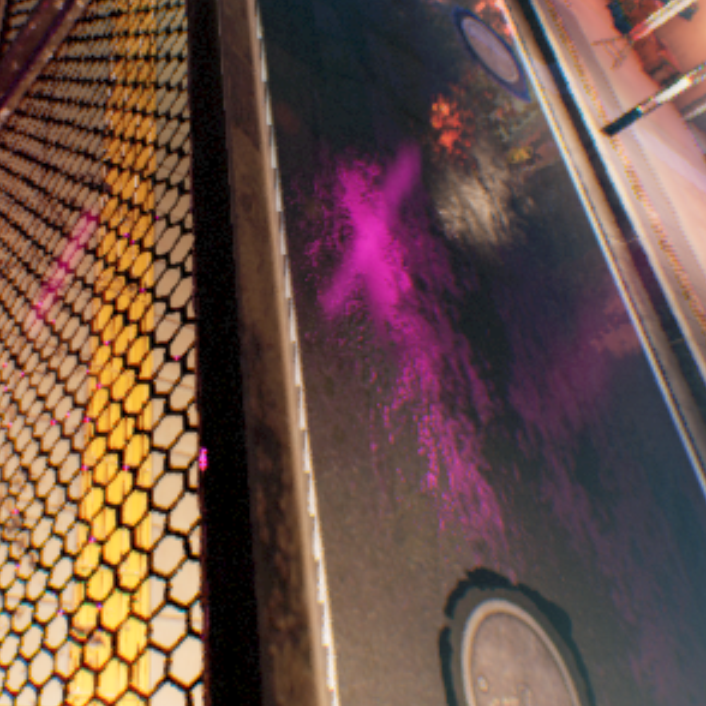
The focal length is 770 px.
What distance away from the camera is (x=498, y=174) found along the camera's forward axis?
8.40 metres

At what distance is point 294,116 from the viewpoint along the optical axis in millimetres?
5970

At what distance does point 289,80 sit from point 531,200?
139 inches

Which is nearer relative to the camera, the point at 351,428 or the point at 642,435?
the point at 351,428

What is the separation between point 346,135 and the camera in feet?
21.1

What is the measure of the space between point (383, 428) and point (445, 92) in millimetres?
4824

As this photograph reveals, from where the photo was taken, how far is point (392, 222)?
6.33m

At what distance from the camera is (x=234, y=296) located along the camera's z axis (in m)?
0.75

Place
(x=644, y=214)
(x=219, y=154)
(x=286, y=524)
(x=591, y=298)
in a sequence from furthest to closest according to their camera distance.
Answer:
(x=644, y=214) > (x=591, y=298) > (x=219, y=154) > (x=286, y=524)

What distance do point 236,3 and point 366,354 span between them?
4292mm

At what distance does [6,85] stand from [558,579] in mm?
4940

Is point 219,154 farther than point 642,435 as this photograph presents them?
No

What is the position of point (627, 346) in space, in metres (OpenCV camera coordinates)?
(2.67, -0.14, 8.63)

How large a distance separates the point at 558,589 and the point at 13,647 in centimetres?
395

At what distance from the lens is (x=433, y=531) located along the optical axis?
4.97m

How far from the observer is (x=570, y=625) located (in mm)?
5597

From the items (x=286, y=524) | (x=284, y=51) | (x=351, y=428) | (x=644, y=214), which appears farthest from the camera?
(x=644, y=214)

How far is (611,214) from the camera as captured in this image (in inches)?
403

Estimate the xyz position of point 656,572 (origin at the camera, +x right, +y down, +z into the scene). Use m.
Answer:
(2.21, 1.62, 6.79)

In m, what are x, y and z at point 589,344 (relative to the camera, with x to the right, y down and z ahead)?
(2.14, -0.14, 7.97)

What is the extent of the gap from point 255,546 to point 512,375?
608 centimetres

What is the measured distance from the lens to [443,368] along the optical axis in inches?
232
